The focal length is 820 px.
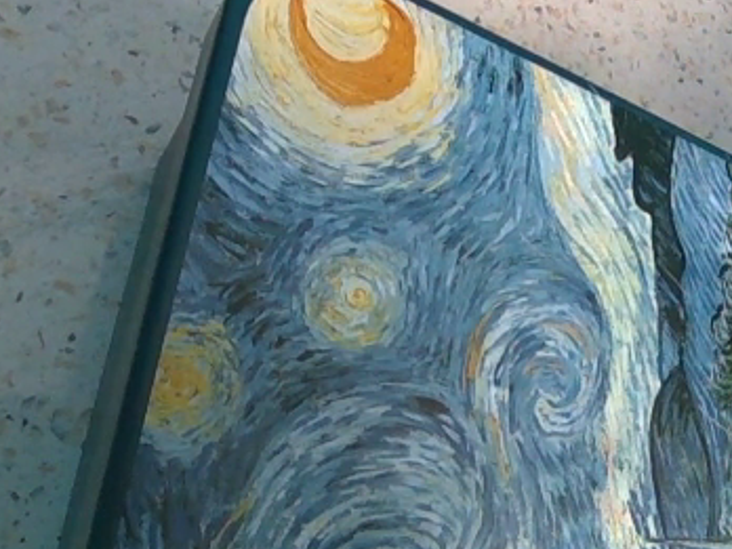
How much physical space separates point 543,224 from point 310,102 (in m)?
0.04

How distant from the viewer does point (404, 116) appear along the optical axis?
12.4 cm

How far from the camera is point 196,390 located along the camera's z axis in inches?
4.10

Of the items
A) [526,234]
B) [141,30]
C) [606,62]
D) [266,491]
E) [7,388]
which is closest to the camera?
[266,491]

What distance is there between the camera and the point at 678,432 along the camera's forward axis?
0.13m

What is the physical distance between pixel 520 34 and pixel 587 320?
0.413ft

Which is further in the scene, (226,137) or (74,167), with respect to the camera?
(74,167)

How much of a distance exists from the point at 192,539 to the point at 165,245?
0.04m

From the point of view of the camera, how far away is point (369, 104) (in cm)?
12.2

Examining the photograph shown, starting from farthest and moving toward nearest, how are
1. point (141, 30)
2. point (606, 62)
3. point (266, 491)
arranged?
1. point (606, 62)
2. point (141, 30)
3. point (266, 491)

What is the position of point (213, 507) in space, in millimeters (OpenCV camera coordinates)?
(-19, 29, 102)

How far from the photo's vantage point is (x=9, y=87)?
0.582ft

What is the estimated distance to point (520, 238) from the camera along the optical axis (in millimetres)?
128

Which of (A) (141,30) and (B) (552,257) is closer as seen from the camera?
(B) (552,257)

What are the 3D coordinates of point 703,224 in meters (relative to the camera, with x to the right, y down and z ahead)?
(0.062, -0.010, 0.145)

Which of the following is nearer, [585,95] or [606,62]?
[585,95]

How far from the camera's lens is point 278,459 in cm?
10.6

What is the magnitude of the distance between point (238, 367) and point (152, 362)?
0.01 metres

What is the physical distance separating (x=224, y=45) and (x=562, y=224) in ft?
0.19

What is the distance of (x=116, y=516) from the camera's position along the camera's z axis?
0.10 m

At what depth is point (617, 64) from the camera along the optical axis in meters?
0.24

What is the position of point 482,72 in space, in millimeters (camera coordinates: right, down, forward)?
(19, -32, 131)
